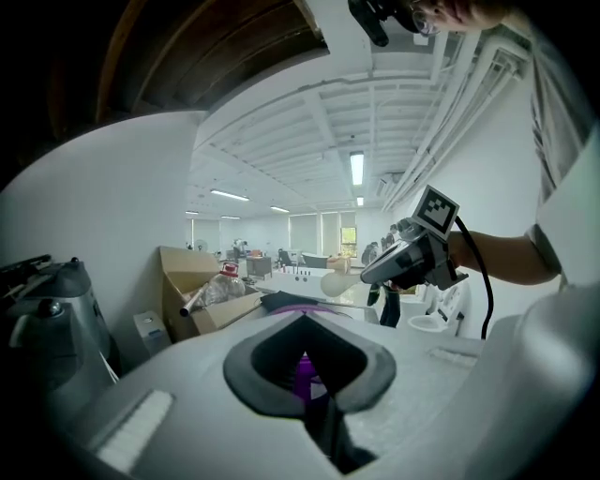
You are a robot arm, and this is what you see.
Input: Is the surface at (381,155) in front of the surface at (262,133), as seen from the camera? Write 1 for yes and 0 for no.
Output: 0
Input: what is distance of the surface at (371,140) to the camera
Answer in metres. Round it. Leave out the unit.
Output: 1.4
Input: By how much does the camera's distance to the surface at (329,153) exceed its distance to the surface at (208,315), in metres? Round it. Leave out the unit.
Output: 1.2
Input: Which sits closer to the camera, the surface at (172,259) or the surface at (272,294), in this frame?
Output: surface at (272,294)
